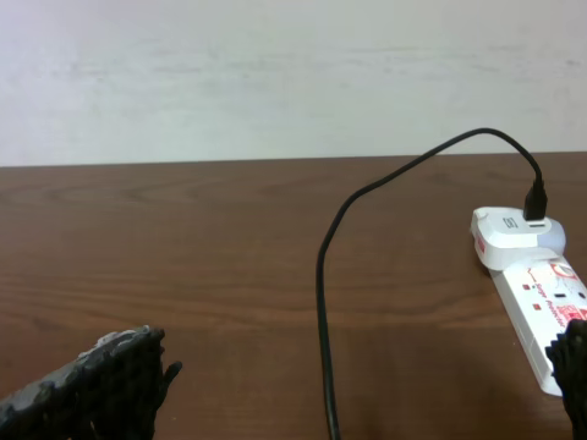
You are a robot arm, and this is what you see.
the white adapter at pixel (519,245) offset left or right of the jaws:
13.6 cm right
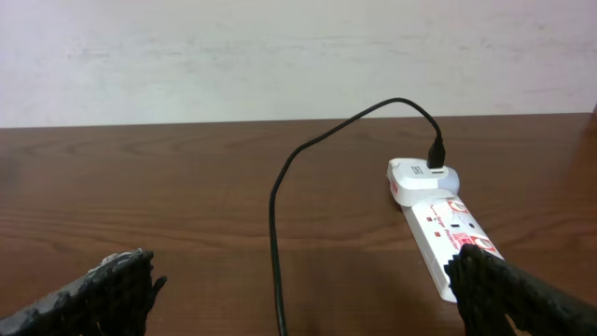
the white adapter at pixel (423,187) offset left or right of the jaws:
13.6 cm right
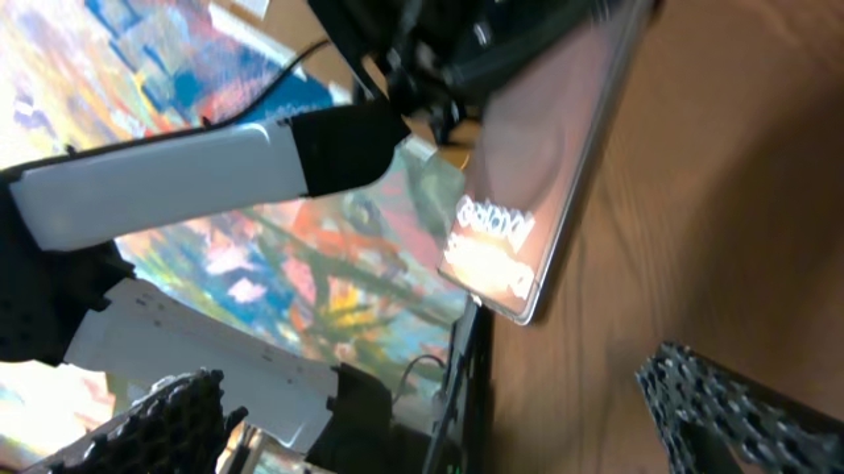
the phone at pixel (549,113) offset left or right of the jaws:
4.9 cm right
